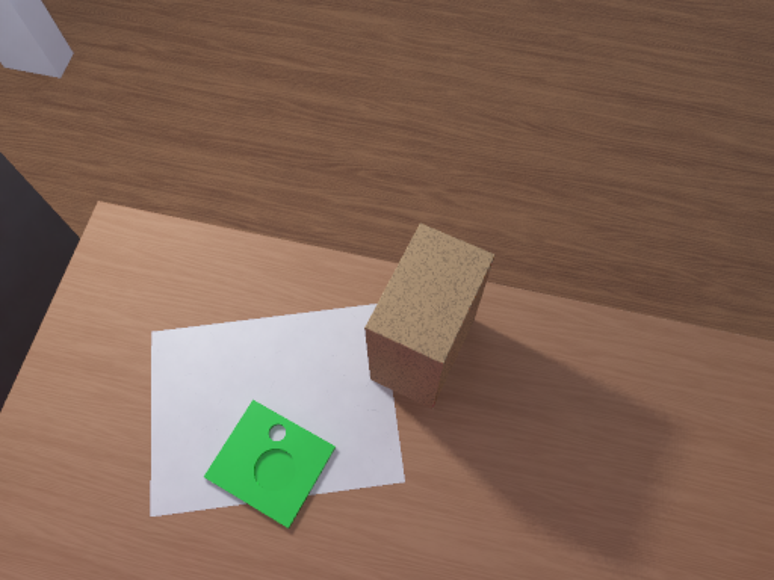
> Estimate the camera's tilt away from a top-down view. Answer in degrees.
23
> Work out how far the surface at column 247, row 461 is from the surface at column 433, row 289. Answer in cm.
35.3
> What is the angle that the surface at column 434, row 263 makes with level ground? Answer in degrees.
0
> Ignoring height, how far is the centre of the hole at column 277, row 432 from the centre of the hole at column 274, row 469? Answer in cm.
4.9
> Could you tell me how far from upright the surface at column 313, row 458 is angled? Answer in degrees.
90
